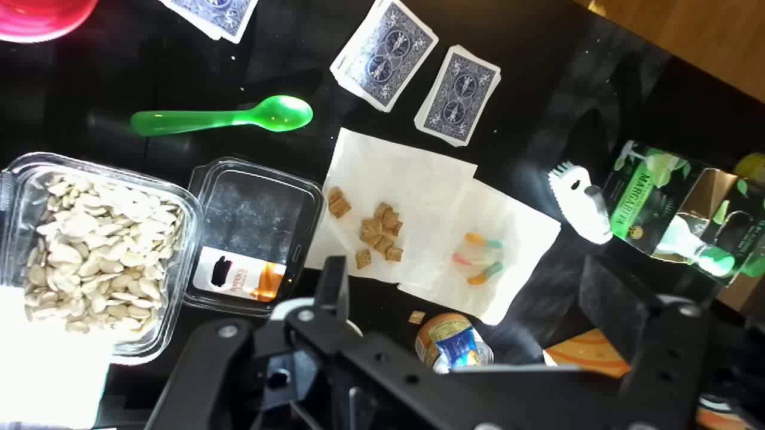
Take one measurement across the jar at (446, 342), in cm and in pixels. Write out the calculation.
Real size ≈ 8.9 cm
Endpoints: (415, 349), (480, 335)
Size in pixels = √((480 − 415)² + (349 − 335)²) = 66 px
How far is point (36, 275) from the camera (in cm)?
38.7
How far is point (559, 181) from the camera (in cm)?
52.4
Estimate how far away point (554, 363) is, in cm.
64.9
